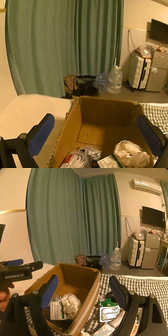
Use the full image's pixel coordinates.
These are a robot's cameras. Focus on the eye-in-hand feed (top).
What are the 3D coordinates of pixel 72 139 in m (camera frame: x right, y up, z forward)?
(-0.042, -0.181, 0.295)

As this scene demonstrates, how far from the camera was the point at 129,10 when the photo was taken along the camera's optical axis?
1386mm

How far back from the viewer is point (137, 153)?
174 mm

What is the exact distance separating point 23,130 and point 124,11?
2162 mm

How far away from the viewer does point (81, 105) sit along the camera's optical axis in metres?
0.362

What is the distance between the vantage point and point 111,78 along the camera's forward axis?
1.546 metres

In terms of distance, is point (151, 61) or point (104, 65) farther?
point (104, 65)

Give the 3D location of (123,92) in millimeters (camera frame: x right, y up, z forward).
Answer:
(684, -154, 1652)

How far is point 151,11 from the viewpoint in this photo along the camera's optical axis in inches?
48.89

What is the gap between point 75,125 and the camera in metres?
0.321

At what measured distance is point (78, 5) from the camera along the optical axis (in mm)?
1504

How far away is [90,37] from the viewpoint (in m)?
1.826

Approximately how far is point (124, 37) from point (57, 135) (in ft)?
6.260

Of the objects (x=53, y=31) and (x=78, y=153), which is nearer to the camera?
(x=78, y=153)

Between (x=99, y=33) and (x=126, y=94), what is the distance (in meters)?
1.250

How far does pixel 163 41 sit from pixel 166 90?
3.447 ft

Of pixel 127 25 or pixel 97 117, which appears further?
pixel 127 25
